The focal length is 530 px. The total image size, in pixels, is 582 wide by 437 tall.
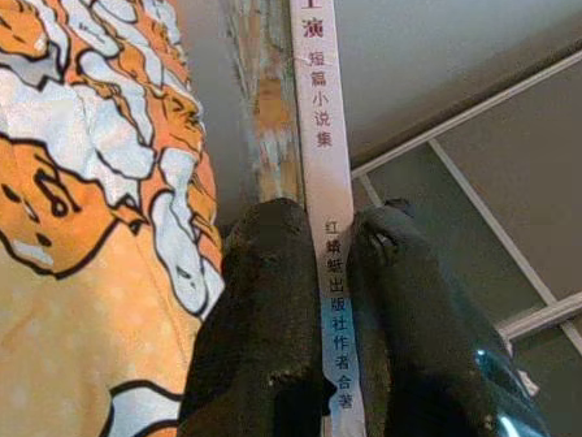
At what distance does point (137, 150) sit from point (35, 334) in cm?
29.3

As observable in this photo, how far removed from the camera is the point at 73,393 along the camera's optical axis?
0.314 metres

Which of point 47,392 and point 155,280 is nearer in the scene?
point 47,392

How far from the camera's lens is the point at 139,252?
459mm

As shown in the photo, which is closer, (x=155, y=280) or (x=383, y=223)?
(x=383, y=223)

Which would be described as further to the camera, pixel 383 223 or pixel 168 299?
pixel 168 299

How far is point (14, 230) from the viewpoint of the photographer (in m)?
0.338

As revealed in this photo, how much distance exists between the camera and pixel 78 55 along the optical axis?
1.820ft

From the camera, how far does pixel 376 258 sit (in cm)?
8.0

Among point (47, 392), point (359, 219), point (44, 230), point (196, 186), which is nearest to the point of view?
point (359, 219)

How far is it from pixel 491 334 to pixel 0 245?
0.322 metres

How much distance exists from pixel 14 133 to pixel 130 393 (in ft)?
0.665

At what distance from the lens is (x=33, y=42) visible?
18.66 inches

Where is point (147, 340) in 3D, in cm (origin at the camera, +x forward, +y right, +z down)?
(40.5, -10.8, 9.1)

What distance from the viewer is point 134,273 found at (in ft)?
1.423

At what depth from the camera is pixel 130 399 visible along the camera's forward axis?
353 millimetres

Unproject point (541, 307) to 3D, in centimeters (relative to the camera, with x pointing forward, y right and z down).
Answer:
(129.5, 60.0, 21.3)

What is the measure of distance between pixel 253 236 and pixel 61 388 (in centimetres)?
27.7

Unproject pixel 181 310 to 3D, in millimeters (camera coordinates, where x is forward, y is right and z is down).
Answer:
(476, -97, 81)

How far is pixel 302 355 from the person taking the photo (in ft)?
0.208

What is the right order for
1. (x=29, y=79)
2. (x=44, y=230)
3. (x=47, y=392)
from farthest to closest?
(x=29, y=79) > (x=44, y=230) > (x=47, y=392)

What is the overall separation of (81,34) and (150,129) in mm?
131

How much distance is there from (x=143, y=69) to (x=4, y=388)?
1.801 ft
